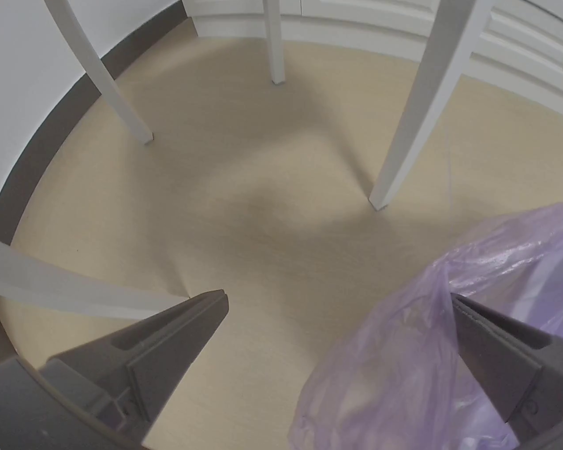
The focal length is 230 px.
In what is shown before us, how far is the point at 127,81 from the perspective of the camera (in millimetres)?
581

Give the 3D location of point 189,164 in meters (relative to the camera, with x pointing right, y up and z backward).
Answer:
(-0.176, 0.108, -0.418)

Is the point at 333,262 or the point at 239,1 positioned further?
the point at 239,1

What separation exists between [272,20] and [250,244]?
40.2 centimetres

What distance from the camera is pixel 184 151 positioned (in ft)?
1.419

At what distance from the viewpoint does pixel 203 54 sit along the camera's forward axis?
0.567 m

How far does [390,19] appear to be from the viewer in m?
0.366

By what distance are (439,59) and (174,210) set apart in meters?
0.416

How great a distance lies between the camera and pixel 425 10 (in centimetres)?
30.7

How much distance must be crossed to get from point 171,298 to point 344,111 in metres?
0.439

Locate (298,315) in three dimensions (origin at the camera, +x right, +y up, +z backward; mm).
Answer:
(19, -122, -304)

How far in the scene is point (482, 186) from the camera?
12.24 inches

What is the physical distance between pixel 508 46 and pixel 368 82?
39.4 centimetres

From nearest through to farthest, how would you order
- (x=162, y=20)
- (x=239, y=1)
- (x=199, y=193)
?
(x=199, y=193) → (x=239, y=1) → (x=162, y=20)

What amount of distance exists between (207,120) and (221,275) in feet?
1.051

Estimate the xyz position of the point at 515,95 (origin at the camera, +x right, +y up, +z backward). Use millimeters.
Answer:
(658, 349, -364)

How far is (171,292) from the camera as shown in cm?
34.2

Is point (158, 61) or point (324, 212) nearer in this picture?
point (324, 212)

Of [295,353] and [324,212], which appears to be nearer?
[295,353]

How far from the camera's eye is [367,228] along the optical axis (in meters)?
0.327

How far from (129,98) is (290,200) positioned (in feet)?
1.883

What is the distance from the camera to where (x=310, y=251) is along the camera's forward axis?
33.1 centimetres

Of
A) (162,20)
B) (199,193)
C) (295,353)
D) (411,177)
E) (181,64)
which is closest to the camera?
(295,353)
